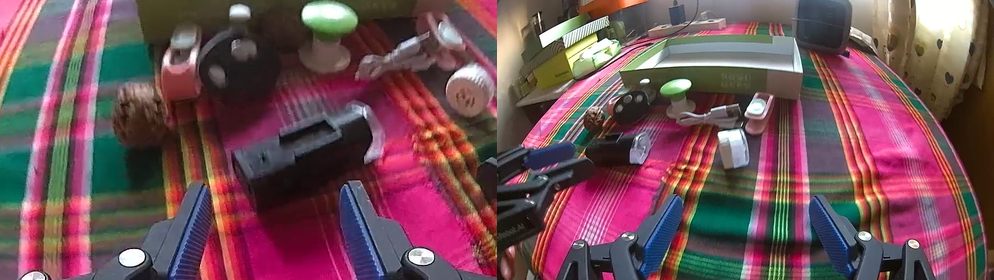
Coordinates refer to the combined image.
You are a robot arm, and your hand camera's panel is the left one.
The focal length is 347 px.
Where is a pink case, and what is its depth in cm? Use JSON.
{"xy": [180, 69], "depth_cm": 17.3}
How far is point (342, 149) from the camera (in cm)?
14.7
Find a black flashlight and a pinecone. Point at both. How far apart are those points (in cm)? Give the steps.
Black flashlight: pixel (303, 155), depth ≈ 13.8 cm
Pinecone: pixel (140, 113), depth ≈ 14.8 cm
Gap in the image plane ≈ 7.4 cm
Depth gap = 14.8 − 13.8 = 1.0 cm
Total distance = √(gap in the image plane² + depth gap²) = √(7.4² + 1.0²) = 7.5 cm
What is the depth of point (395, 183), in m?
0.15
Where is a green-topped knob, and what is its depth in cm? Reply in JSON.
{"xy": [327, 34], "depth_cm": 19.1}
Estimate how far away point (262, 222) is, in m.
0.14
